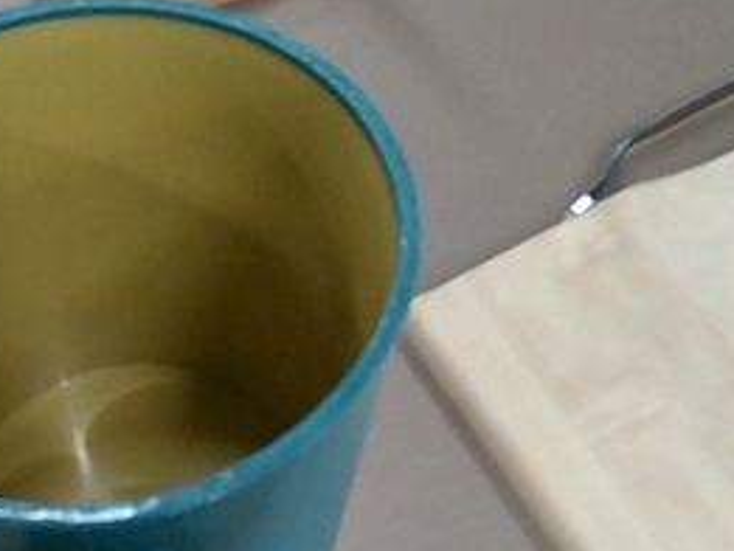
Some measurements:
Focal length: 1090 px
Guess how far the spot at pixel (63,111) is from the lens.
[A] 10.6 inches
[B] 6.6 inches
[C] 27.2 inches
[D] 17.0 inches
B
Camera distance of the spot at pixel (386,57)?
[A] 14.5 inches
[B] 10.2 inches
A
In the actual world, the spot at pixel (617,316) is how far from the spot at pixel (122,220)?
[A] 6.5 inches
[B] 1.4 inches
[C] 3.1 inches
A
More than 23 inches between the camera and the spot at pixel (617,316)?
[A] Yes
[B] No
B
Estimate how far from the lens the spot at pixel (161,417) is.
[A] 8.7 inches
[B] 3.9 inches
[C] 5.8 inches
A
